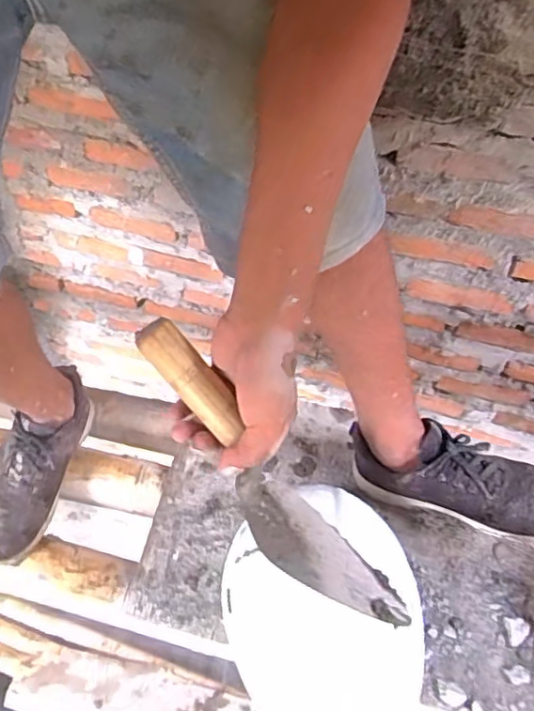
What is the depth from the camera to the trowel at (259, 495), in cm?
47.2
